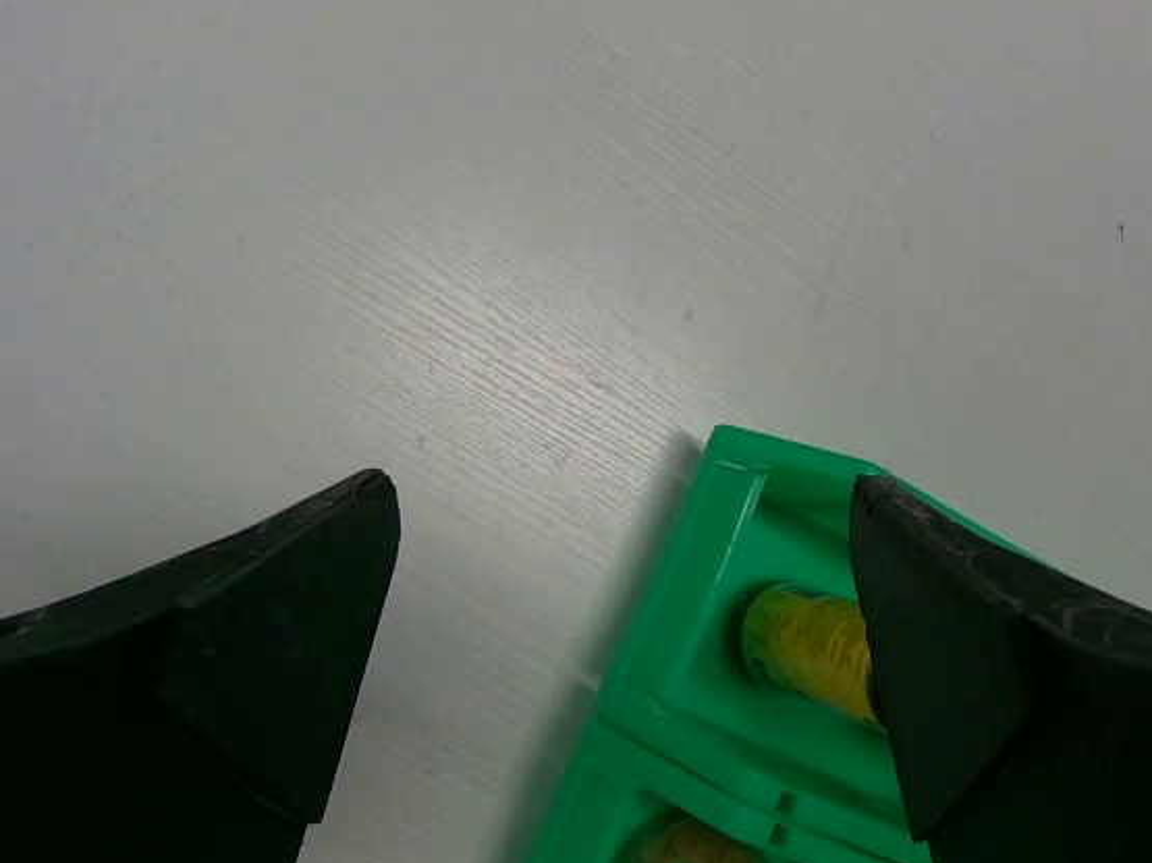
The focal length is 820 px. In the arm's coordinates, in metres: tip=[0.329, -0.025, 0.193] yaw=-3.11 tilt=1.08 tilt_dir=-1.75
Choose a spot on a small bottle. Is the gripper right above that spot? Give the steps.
Small bottle: pixel (800, 639)
Where the gripper would land: (472, 509)
Gap right in the picture ≈ 0.112 m
Gap up in the picture ≈ -0.048 m
Picture right, in the arm's axes = (cos(yaw), sin(yaw)) = (cos(-3.11), sin(-3.11)) = (-1.000, -0.032)
Picture up, in the arm's axes = (-sin(yaw), cos(yaw)) = (0.032, -1.000)
Move = gap right × picture right + gap up × picture up = 0.112 × (-1.000, -0.032) + (-0.048) × (0.032, -1.000) = (-0.114, 0.044) m
Target = tip + move = (0.329, -0.025) + (-0.114, 0.044) = (0.215, 0.019) m
Distance to move = √((-0.114)² + 0.044²) = 0.122 m
Lined up (within 0.02 m)? 0.122 ≥ 0.02, so no
